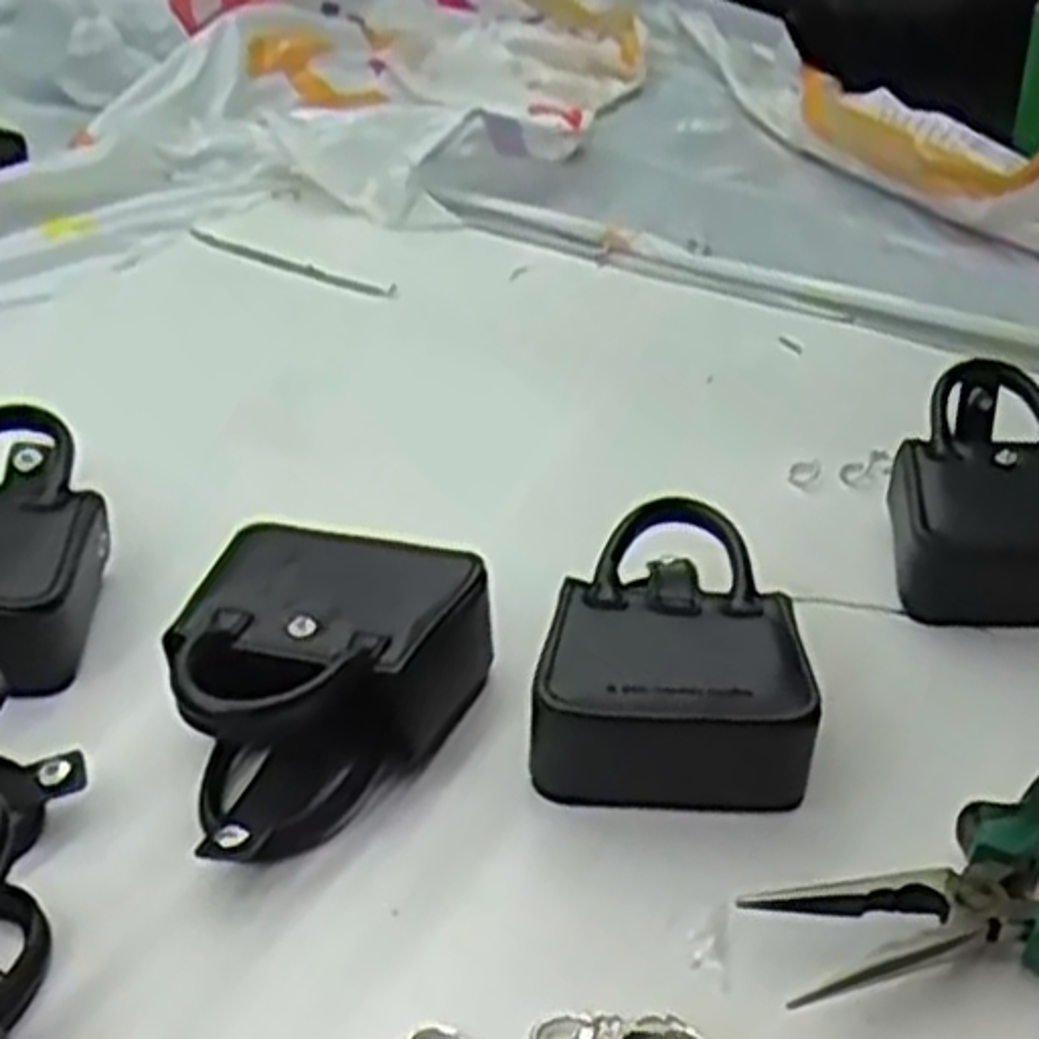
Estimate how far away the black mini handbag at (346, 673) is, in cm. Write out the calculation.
Opposite edges: (274, 522), (274, 861)
Physical size ≈ 9.2 cm
Apparent size = 861 − 522 = 339 px
Focal length ≈ 1400 px
Distance from the camera = focal length × physical size / apparent size = 1400 × 9.2 / 339 = 38.0 cm
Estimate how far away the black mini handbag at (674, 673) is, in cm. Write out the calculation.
Opposite edges: (674, 496), (674, 807)
Physical size ≈ 9.1 cm
Apparent size = 807 − 496 = 311 px
Distance from the camera = focal length × physical size / apparent size = 1400 × 9.1 / 311 = 41.0 cm
